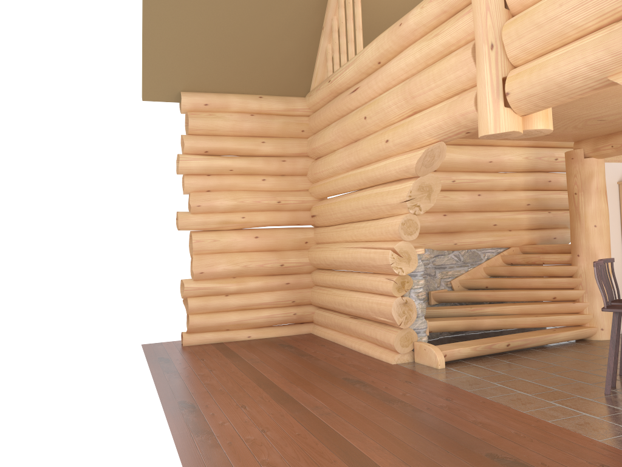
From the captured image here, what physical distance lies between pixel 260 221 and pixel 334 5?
154 inches

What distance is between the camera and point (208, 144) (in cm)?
933

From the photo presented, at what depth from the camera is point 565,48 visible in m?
4.38

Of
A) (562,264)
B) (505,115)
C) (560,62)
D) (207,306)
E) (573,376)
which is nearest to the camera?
(560,62)

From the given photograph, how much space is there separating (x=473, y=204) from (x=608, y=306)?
12.4ft

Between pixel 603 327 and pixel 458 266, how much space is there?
2320 mm

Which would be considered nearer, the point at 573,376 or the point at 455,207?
the point at 573,376

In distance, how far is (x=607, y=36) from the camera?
397cm

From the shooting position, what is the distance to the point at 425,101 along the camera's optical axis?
6.37m

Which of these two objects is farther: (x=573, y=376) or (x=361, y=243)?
(x=361, y=243)

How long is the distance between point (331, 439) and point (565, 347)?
4710 mm

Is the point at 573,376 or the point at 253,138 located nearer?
the point at 573,376

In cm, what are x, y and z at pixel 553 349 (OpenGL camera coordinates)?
(340, -163, -756)

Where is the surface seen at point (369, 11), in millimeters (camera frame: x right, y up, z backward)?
(1017, 3893, -9445)

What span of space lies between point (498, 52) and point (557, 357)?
418 centimetres

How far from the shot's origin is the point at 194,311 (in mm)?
9287

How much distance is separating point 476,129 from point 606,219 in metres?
3.91

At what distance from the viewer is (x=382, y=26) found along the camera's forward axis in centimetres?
970

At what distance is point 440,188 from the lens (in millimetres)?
6974

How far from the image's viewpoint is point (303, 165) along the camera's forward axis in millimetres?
9920

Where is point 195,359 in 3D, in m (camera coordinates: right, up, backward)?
(-1.73, -1.88, -8.04)

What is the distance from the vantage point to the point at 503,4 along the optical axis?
506 centimetres

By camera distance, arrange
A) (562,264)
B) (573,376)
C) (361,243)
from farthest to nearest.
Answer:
(562,264) > (361,243) > (573,376)
